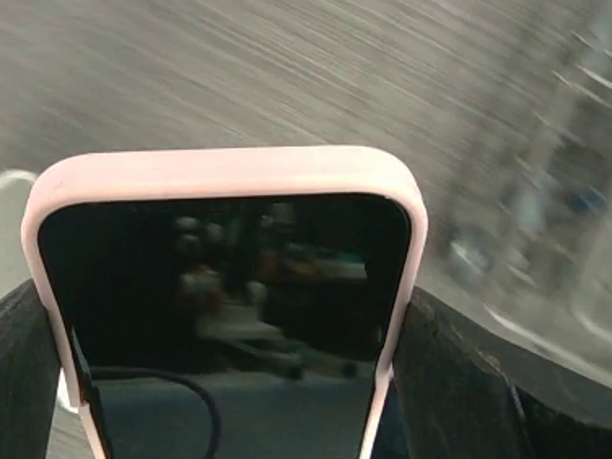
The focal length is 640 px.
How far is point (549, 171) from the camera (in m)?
0.40
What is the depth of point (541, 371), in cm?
9.0
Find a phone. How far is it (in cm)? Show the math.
Position in the image: (225, 288)
Edges: (59, 346), (396, 337)
Apparent span = sqrt((396 - 59)^2 + (346 - 337)^2) = 337 px
Real span: about 6.9 cm
Depth = focal length * real span / apparent span = 640 * 6.9 / 337 = 13.1 cm
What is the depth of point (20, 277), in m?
0.36
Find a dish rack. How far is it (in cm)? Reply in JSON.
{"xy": [604, 235], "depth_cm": 32.0}
